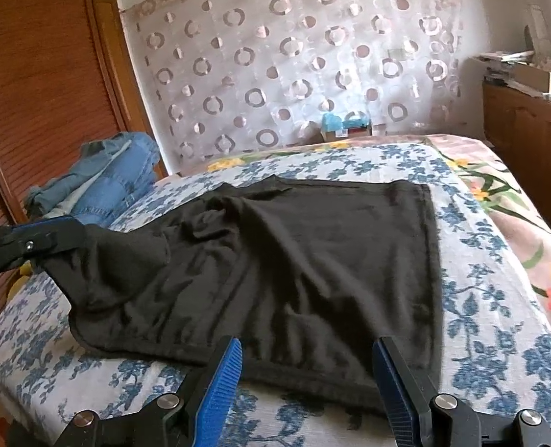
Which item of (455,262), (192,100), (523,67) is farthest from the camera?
(192,100)

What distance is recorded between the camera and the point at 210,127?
87.20 inches

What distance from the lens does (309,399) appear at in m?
0.131

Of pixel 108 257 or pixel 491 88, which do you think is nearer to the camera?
pixel 108 257

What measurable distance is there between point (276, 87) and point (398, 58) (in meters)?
0.840

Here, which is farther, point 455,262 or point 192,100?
point 192,100

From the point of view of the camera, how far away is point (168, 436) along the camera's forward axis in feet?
0.194

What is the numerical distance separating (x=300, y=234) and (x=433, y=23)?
6.760 ft

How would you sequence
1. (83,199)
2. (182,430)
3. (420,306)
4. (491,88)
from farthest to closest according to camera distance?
(491,88) → (83,199) → (420,306) → (182,430)

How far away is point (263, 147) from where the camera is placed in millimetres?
2216

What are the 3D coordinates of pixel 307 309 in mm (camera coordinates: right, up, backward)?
(19, -51, -177)

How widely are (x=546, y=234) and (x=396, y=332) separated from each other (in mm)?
655

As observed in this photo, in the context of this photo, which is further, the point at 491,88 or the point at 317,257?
the point at 491,88

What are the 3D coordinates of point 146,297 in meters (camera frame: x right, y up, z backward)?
(-0.109, -0.058, -0.236)

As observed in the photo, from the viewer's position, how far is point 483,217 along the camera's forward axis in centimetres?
22.2

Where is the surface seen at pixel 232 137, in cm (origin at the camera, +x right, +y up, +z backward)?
(-32.7, 65.0, -222.6)

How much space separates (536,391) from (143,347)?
239 millimetres

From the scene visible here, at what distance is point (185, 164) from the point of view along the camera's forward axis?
2414 millimetres

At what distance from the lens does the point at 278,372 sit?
0.145 metres

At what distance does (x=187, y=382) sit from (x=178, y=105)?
2412 millimetres

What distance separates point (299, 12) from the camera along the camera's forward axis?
1.686 m

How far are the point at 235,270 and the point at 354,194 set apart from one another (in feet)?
0.467

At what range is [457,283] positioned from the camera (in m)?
0.169
